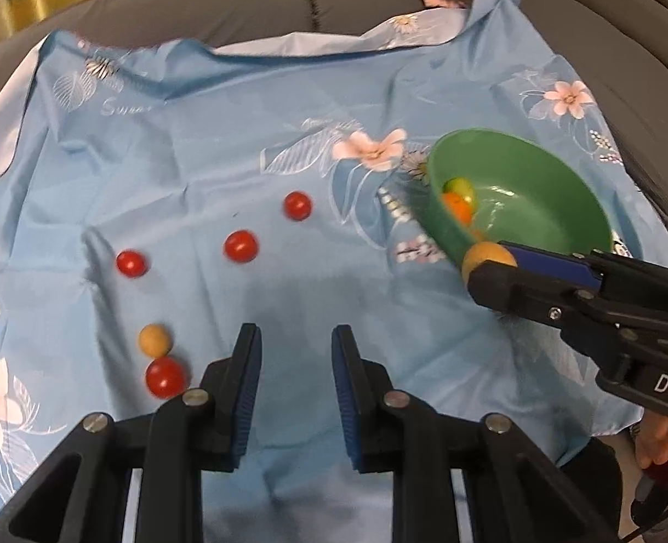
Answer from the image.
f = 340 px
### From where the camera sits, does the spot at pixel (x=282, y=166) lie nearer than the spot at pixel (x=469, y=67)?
Yes.

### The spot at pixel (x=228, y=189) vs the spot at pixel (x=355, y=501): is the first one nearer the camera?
No.

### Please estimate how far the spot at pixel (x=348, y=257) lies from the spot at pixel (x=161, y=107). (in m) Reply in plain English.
distance from the spot at pixel (x=348, y=257) to the spot at pixel (x=161, y=107) is roughly 0.400 m

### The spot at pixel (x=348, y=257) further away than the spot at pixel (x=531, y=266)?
Yes.

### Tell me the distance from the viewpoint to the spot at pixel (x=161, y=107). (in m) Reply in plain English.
The distance between the camera and the spot at pixel (x=161, y=107) comes out to 0.437 m.

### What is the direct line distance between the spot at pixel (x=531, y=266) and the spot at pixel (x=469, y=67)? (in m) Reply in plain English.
Going straight from the spot at pixel (x=531, y=266) to the spot at pixel (x=469, y=67) covers 0.669 m.

